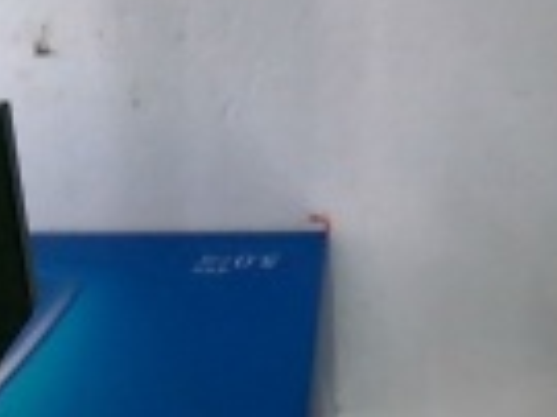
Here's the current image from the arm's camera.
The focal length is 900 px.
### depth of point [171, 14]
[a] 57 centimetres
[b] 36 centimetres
[b]

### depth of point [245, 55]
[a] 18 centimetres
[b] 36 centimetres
[b]

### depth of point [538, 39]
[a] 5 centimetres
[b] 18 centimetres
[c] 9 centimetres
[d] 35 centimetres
[d]

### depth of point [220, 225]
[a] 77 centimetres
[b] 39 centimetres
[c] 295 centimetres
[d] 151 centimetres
[b]

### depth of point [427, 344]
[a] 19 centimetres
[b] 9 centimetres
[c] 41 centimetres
[c]

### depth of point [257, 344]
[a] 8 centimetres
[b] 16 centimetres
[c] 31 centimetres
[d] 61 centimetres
[c]

